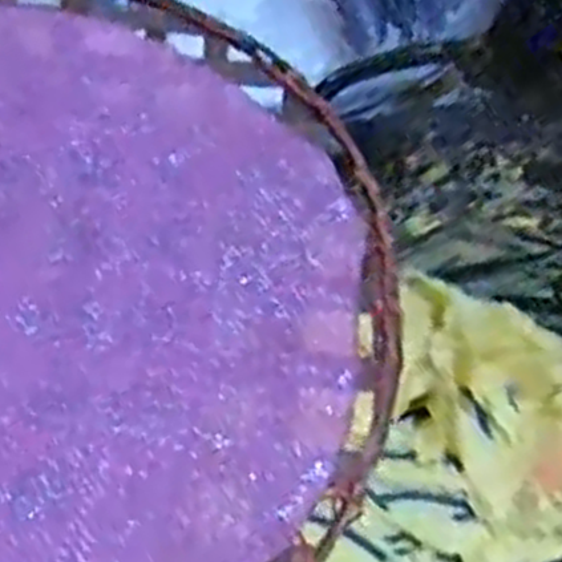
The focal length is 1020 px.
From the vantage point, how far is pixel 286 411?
41.4 centimetres

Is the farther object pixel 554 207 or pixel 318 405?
pixel 554 207

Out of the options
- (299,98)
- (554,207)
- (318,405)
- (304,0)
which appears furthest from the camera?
(304,0)

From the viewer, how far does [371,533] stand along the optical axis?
24.56 inches

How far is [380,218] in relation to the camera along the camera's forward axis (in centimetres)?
46.7

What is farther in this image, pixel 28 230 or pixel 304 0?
pixel 304 0

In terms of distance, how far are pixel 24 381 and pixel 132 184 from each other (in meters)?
0.109

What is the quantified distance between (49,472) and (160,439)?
0.148ft

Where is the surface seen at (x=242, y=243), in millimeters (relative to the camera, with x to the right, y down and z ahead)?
(-18, -17, 456)

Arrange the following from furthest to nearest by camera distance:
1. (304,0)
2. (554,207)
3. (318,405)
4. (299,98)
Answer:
(304,0) → (554,207) → (299,98) → (318,405)

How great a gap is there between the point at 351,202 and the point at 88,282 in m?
0.126

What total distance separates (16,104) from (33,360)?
0.135 meters

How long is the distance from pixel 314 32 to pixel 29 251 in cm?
34.1

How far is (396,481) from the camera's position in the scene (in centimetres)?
64.0

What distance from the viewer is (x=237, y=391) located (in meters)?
0.416

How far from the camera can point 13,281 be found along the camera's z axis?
1.429 feet

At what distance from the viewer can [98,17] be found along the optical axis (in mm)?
516

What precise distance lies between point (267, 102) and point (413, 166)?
4.76 inches

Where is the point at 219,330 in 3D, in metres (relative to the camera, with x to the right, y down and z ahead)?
(-0.026, 0.021, 0.431)

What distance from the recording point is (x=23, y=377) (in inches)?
16.24

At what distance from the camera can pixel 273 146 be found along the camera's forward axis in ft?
1.595

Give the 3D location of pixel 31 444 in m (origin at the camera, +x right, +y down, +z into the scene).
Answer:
(-0.099, 0.065, 0.396)

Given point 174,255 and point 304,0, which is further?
point 304,0
